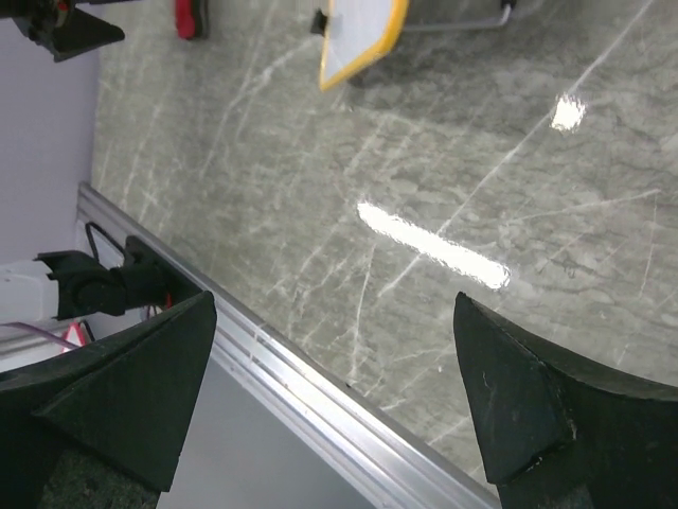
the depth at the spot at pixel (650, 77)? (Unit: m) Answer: Roughly 0.252 m from the viewpoint.
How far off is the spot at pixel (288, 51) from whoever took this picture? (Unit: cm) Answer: It's roughly 42.0 cm from the lens.
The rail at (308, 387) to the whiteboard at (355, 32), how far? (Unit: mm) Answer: Around 351 mm, point to point.
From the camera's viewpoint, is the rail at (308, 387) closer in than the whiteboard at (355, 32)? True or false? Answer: false
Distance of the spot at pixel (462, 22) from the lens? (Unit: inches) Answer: About 12.4 in.
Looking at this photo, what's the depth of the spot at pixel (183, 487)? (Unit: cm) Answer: Looks like 64.5 cm.
